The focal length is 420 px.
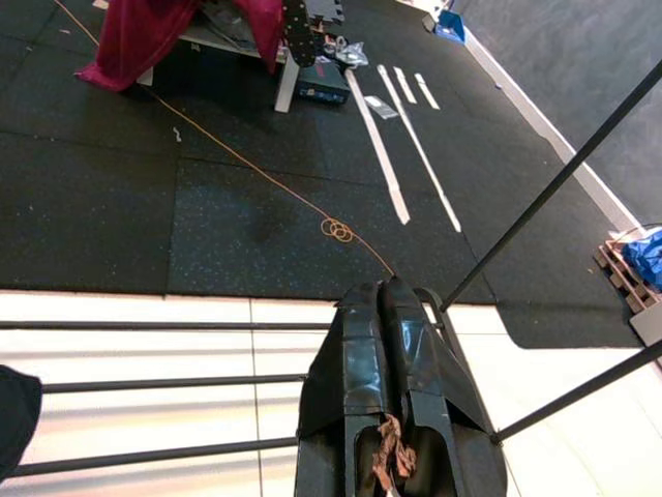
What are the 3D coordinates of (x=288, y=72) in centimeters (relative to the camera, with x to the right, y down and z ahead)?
(-14.5, -56.4, 138.6)

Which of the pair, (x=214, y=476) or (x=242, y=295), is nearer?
(x=214, y=476)

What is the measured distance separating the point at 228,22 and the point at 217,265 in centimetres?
83.6

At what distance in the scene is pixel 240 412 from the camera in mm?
784

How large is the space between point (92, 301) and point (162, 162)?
450 millimetres

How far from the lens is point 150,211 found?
1008 mm

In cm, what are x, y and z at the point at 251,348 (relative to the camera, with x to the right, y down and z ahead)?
(-16.7, 22.0, 87.2)

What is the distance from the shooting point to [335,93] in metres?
1.620

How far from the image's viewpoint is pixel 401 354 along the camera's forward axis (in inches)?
2.84

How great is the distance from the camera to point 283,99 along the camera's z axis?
4.783 ft

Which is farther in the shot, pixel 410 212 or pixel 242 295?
pixel 410 212

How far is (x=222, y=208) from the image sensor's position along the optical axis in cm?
109.4

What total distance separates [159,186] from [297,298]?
18.08 inches

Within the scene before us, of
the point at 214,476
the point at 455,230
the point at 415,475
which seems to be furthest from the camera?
the point at 455,230

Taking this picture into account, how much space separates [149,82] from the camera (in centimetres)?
132.1

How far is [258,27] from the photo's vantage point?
1.094m

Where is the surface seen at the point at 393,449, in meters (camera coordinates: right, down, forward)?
(0.009, 0.032, 0.063)

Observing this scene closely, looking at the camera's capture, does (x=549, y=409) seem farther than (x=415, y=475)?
Yes

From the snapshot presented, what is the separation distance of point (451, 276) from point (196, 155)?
816 mm

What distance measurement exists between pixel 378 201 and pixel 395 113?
638 mm

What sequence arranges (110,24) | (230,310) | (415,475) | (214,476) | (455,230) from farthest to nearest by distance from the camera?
(455,230) → (110,24) → (230,310) → (214,476) → (415,475)

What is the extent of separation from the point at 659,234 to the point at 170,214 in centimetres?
163.6

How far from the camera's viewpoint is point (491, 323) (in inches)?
45.47
